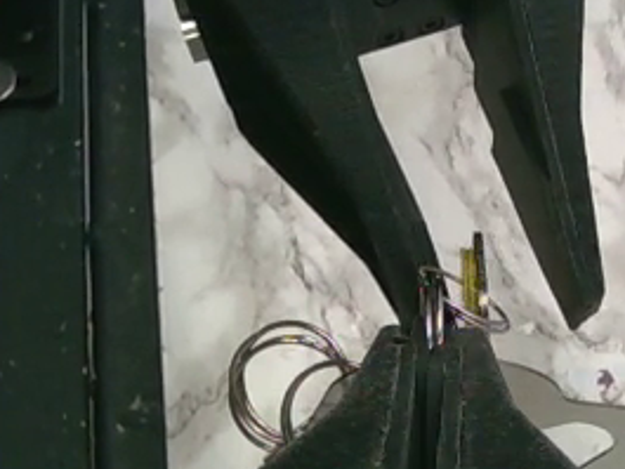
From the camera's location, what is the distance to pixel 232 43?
18.1 cm

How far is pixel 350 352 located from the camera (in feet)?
1.458

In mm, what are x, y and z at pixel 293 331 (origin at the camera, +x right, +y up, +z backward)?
(-8, -46, -449)

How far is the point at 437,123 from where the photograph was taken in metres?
0.511

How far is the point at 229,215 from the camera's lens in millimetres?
478

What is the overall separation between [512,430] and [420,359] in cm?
2.9

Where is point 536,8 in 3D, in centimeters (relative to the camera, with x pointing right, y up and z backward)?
(3.9, 4.0, -15.8)

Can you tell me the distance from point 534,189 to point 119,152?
0.353 metres

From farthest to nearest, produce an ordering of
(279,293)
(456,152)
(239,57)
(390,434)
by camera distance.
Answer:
(456,152), (279,293), (239,57), (390,434)

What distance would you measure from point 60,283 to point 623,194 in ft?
0.960

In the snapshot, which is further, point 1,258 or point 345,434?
point 1,258

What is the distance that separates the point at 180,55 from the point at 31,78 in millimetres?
76

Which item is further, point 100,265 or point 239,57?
point 100,265

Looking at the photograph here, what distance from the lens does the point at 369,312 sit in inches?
17.88

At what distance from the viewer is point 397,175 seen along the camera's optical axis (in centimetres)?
16.7

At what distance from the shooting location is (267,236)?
47.3 centimetres

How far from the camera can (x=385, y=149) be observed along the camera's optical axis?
16.6cm
